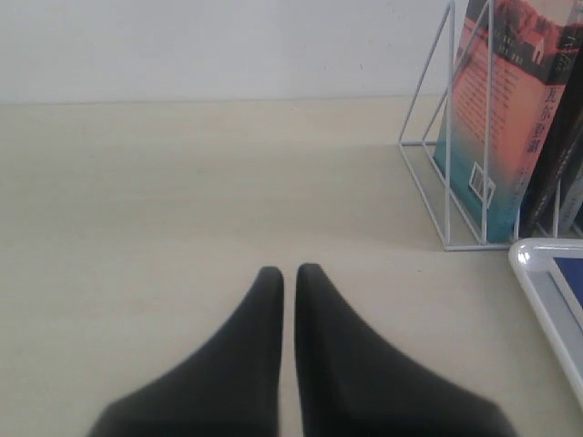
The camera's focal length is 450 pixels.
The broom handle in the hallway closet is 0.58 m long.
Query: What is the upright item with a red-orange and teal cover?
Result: It looks like a book standing in a wire rack.
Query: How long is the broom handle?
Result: The broom handle is 0.58 m long.
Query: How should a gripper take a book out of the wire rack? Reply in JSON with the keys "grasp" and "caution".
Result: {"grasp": "Pinch the book across its thickness near the top and lift it straight up", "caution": "Avoid catching the wires or tipping the rack"}
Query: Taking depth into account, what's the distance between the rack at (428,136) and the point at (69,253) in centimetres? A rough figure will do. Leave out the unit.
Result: 43
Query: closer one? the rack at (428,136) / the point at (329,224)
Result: point at (329,224)
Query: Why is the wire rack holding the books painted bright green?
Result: The wire rack isn't green; it's white.
